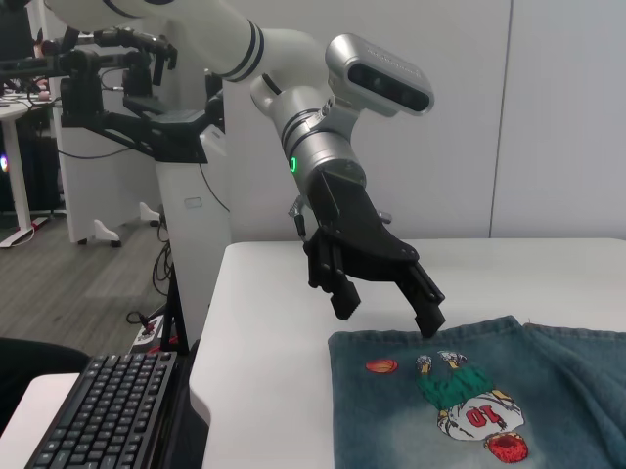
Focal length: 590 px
Tell me if the keyboard at (108, 409) is farther away than the point at (118, 325).
[A] No [B] Yes
Answer:
[A] No
Tell me if the point at (383, 329) is farther away than the point at (519, 109).
[A] No [B] Yes
Answer:
[A] No
Tell me if the point at (109, 369) is farther away than the point at (105, 337).
[A] No [B] Yes
Answer:
[A] No
Tell me if the point at (585, 314) is farther away than the point at (548, 354).
[A] Yes [B] No
Answer:
[A] Yes
How far is the keyboard at (108, 409) away from the point at (105, 337)?
[A] 238 cm [B] 137 cm
Answer:
[B] 137 cm
What's the spatial distance between the point at (519, 109) and the point at (118, 325)?
[A] 176 cm [B] 95 cm [C] 51 cm
Answer:
[A] 176 cm
Calculate the distance from the point at (548, 354) to the point at (383, 329).
[A] 27 cm [B] 83 cm [C] 15 cm [D] 47 cm
Answer:
[C] 15 cm
